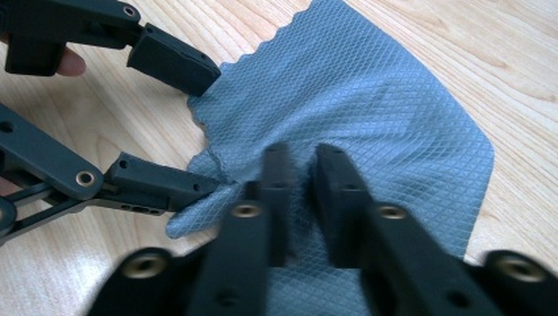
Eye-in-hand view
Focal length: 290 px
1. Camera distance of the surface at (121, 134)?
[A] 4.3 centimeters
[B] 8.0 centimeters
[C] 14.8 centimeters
[C]
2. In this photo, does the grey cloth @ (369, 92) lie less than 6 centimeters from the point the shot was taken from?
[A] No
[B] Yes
[A]
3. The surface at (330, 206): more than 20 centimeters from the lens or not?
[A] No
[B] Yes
[A]
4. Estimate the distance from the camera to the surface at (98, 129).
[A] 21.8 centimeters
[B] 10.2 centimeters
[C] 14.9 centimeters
[C]
